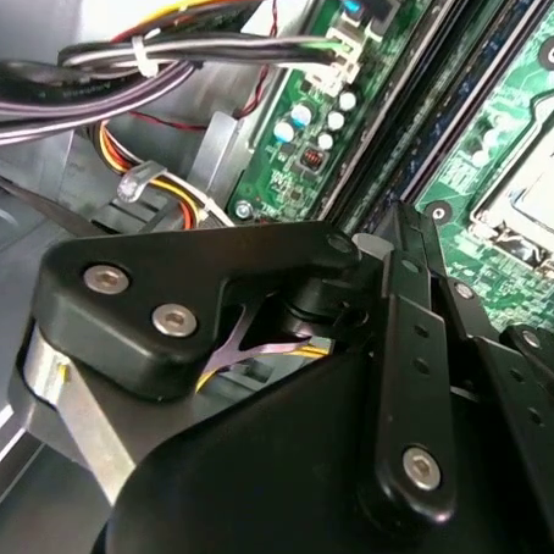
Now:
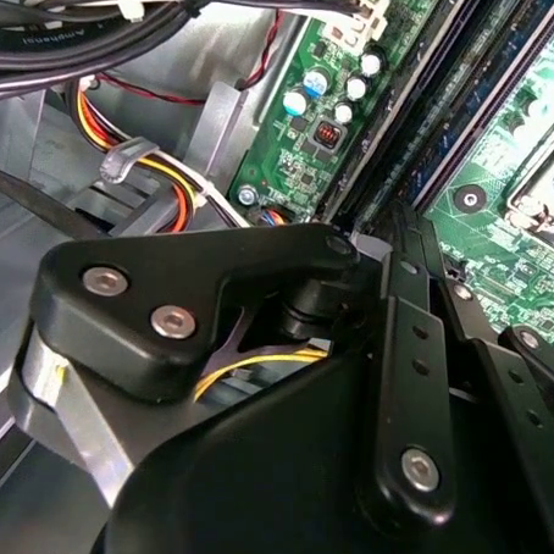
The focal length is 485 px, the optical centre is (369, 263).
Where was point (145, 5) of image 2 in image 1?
[160, 65]
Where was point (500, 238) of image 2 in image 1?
[466, 247]
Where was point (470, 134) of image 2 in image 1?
[435, 158]
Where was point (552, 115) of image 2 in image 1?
[505, 141]
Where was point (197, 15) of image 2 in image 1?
[200, 67]
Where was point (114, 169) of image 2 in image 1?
[129, 189]
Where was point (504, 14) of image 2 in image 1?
[461, 57]
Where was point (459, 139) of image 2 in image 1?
[425, 162]
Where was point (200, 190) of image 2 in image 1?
[203, 206]
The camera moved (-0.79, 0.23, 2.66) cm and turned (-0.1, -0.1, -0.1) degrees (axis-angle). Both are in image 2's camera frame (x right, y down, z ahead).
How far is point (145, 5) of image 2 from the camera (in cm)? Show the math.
In image 1: (160, 65)
Lens distortion: small
Without the rotation = (160, 65) rotated by (0.1, 0.1, 0.1) degrees = (161, 64)
Shift in y = 64 - 5 = 59 px
Pixels from centre = 64 - 263 = -199 px
Depth = (focal length * move down - pixels from centre * move ahead) / shift = (485 * 0.23 - (-199) * 2.66) / 59 = (111.55 - (-529.34)) / 59 = 640.89 / 59 = 10.9 cm
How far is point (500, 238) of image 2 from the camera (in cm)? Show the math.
In image 1: (466, 247)
Lens distortion: small
Without the rotation = (466, 247) rotated by (0.1, 0.1, 0.1) degrees = (467, 246)
Shift in x = 467 - 500 = -33 px
Pixels from centre = 467 - 369 = 98 px
Depth = (focal length * move right - pixels from centre * move ahead) / shift = (485 * (-0.79) - 98 * 2.66) / (-33) = (-383.15 - 260.68) / (-33) = -643.83 / (-33) = 19.5 cm
